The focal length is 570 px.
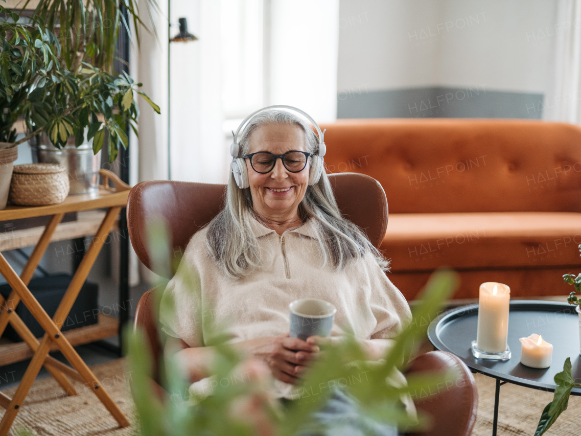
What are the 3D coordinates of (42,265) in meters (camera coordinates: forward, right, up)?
(2.51, -1.09, -0.21)

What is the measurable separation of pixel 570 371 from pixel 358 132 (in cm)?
184

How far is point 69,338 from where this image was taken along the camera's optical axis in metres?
2.26

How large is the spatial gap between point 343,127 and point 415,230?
0.71 meters

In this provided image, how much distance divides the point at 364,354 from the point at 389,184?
2707mm

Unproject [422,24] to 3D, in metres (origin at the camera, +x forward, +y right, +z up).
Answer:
(4.40, 1.02, 1.49)

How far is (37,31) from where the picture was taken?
1688 millimetres

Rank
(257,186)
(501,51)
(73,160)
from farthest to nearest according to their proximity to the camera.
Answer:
(501,51), (73,160), (257,186)

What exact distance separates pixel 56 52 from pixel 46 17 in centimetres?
15

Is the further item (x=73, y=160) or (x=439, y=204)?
(x=439, y=204)

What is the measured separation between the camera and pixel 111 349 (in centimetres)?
251

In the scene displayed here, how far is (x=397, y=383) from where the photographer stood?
0.33 meters

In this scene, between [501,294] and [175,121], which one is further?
[175,121]

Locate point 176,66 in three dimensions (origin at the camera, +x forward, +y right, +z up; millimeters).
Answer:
(2782, -558, 739)

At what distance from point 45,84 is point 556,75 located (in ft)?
10.3

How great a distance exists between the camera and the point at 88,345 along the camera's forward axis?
8.43 ft

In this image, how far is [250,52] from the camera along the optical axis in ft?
11.4

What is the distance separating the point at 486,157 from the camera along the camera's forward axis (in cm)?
299

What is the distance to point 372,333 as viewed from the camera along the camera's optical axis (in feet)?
4.51

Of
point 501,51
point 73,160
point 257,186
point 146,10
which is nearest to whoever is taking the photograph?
point 257,186

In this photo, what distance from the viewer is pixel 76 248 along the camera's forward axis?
257cm

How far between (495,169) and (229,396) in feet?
9.64

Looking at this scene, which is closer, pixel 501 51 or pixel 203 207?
pixel 203 207
